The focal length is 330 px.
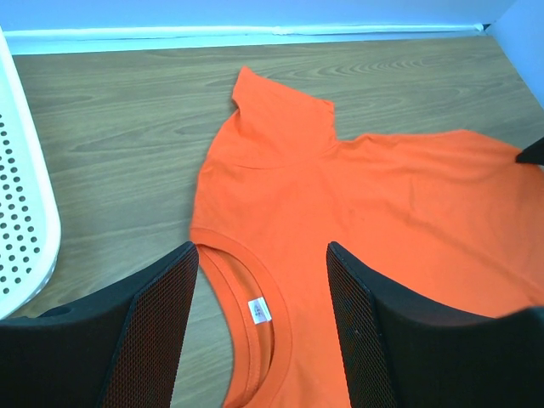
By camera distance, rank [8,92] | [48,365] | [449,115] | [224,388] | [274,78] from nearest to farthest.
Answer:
1. [48,365]
2. [224,388]
3. [8,92]
4. [274,78]
5. [449,115]

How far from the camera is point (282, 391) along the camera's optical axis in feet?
1.153

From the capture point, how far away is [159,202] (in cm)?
39.1

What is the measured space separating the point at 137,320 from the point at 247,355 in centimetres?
29.1

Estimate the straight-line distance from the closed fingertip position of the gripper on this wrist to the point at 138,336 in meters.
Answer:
0.071

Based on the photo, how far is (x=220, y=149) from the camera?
436mm

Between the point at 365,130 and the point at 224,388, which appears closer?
the point at 224,388

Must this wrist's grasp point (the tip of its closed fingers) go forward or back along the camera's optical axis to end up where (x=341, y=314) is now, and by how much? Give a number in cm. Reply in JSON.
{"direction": "back", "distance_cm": 2.9}

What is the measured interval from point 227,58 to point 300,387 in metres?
0.460

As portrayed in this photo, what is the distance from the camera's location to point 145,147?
0.412 metres

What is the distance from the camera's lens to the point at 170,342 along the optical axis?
0.369 feet

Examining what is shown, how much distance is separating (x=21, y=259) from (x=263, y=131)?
1.043 ft

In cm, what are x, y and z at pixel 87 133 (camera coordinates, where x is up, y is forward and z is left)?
(9.0, 39.7, 22.6)

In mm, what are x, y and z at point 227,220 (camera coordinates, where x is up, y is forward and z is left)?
(-14, 398, 56)

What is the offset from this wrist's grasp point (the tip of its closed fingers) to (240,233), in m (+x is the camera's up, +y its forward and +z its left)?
(-0.013, 0.248, 0.035)

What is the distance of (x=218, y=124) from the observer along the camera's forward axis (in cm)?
45.6

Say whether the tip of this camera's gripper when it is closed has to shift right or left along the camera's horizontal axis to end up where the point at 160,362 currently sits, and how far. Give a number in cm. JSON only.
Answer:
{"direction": "left", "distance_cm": 3.0}

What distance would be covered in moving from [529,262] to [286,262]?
40.2 centimetres

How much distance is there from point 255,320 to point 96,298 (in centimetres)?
29.6

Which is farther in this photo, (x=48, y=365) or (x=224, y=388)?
(x=224, y=388)

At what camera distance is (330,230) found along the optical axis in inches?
17.28

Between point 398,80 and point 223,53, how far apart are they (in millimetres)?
318

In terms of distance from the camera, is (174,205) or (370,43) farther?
(370,43)

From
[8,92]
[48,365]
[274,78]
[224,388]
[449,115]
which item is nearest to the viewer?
[48,365]

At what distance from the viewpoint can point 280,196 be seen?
1.442 ft

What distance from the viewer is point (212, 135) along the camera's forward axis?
0.446 m

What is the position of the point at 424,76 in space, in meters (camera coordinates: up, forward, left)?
(0.252, 0.631, -0.287)
